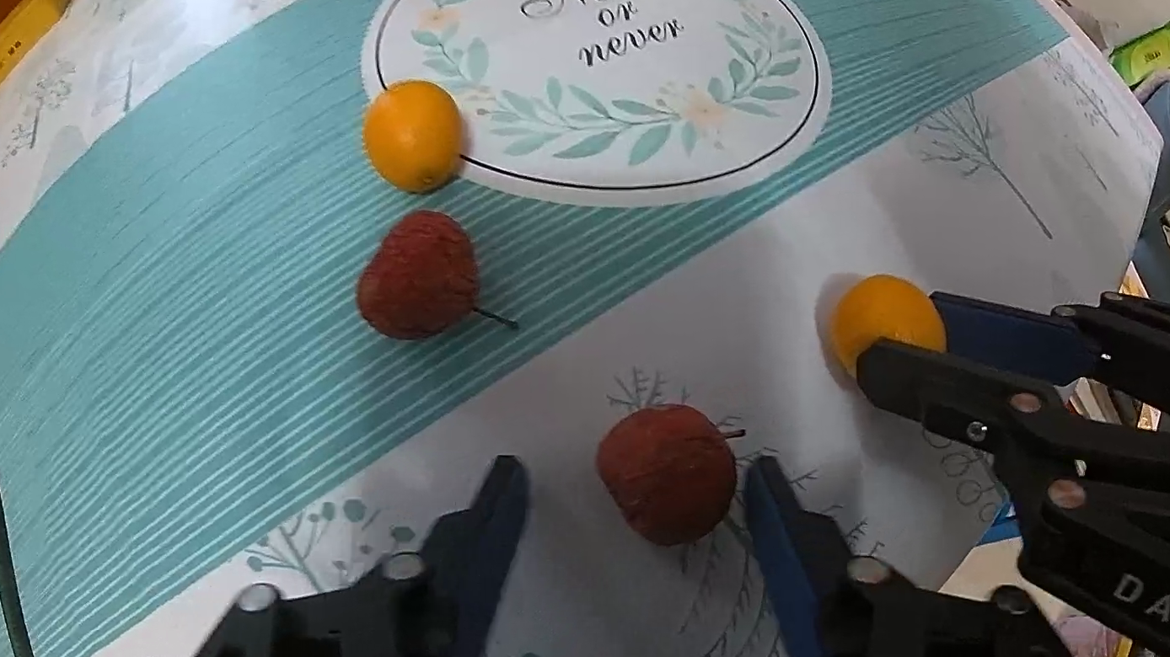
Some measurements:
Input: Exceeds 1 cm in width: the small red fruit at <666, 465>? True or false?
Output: true
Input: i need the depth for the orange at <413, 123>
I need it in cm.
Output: 13.1 cm
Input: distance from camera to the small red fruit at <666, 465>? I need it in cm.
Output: 10.5 cm
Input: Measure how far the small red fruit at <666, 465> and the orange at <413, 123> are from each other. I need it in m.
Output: 0.115 m
